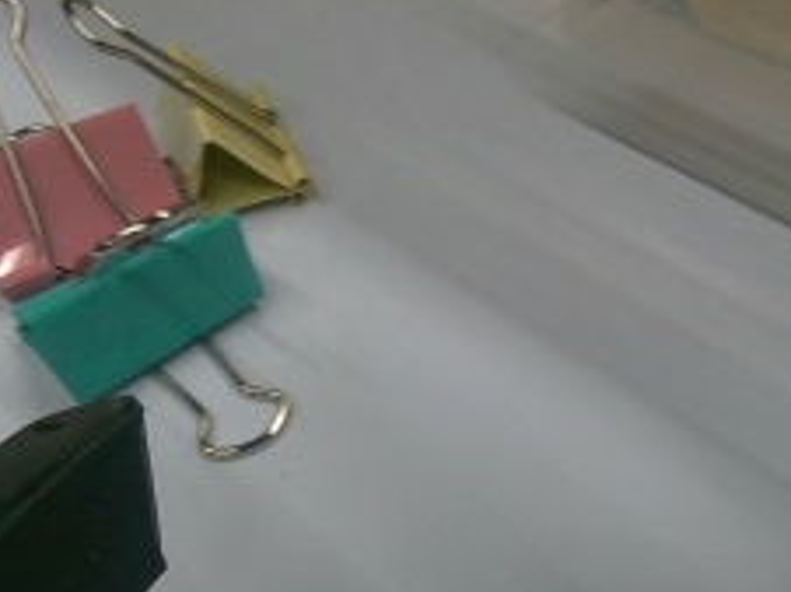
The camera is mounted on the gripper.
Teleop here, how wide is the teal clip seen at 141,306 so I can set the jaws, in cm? Close to 2.1 cm.
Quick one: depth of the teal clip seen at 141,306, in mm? Its depth is about 138 mm.
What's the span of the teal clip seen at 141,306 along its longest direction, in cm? Probably 4.1 cm.
